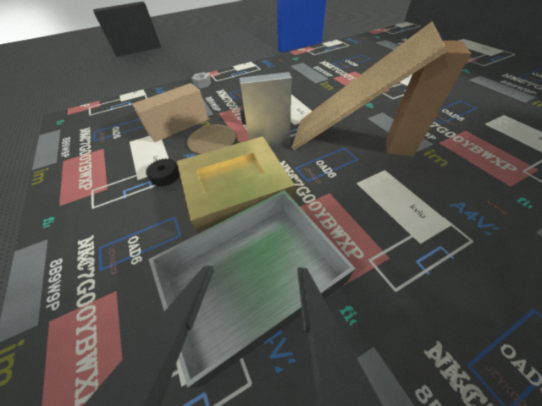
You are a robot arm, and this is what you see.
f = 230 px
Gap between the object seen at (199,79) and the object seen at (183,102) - 117 millimetres
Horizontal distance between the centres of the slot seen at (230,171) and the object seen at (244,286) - 149 millimetres
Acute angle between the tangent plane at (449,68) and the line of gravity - 0°
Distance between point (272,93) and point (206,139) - 164 millimetres
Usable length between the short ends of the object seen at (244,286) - 171 millimetres
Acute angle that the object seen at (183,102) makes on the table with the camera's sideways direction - 38°
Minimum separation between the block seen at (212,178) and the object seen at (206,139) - 36 millimetres
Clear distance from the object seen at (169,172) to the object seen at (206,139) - 45 millimetres
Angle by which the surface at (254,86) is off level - 89°
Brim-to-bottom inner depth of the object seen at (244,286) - 36 millimetres
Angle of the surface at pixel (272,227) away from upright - 90°
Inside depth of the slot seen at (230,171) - 10 millimetres
